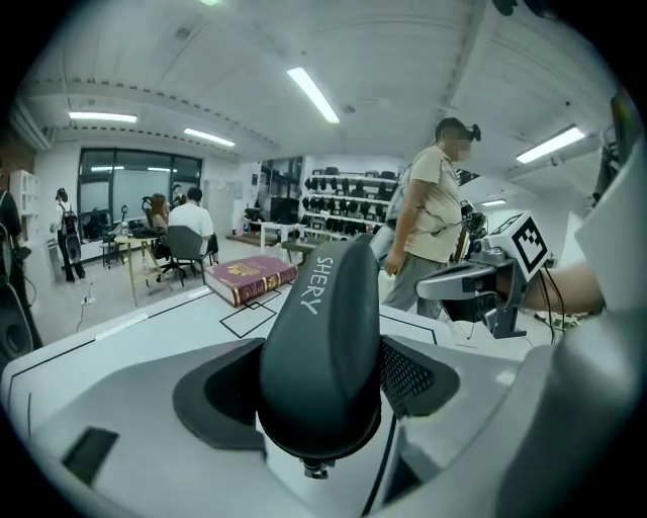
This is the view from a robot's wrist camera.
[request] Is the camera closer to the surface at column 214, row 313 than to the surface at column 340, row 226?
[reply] yes
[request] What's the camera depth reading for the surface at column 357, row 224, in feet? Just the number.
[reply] 9.9
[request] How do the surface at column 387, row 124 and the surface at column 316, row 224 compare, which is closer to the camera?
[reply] surface at column 387, row 124
